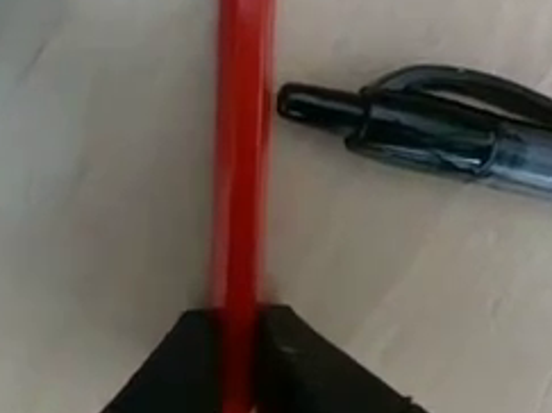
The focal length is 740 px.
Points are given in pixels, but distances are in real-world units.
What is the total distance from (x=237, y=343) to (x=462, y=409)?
3.5 cm

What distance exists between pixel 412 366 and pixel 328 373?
2.7 centimetres

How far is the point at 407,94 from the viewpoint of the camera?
0.314 feet

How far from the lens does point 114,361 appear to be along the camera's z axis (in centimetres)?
9.7

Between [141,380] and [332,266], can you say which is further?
[332,266]

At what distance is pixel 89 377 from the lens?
0.097 meters

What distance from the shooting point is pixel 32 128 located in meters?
0.090

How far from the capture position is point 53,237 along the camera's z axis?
0.093 metres

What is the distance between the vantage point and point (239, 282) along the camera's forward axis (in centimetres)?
9.7

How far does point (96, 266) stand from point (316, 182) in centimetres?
3.1

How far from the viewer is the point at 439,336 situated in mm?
106

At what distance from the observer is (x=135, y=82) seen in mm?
92

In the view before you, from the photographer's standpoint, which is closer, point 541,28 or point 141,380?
point 141,380

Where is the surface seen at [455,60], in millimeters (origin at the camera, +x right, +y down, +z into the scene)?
(22, -19, 100)

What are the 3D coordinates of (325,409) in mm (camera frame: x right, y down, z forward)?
(5, 20, 73)

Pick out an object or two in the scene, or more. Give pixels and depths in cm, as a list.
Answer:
- red pencil (246, 76): 9.3 cm

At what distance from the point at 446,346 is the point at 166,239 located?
0.137 feet
